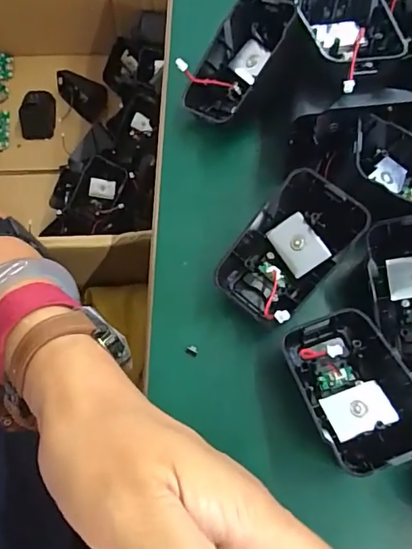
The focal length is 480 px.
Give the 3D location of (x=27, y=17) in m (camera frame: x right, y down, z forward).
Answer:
(-0.241, -0.341, 0.652)

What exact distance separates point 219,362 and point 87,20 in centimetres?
59.7

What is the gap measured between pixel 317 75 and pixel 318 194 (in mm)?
62

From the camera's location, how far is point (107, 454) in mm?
139

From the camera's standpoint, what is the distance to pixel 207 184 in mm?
271

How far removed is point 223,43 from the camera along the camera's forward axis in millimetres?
276

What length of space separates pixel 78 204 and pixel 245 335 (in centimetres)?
35.8

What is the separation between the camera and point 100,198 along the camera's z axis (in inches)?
20.97

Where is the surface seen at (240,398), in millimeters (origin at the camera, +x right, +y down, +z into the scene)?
(16, 61, 228)

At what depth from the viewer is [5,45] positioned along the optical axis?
2.253 feet

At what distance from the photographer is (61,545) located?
264mm

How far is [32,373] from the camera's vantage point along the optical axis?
0.586ft

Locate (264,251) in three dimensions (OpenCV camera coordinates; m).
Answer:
(0.029, -0.010, 0.243)

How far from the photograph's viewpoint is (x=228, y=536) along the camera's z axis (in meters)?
0.136

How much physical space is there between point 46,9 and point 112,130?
0.191 meters

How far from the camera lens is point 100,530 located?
0.126 m

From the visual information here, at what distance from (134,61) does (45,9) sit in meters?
0.135
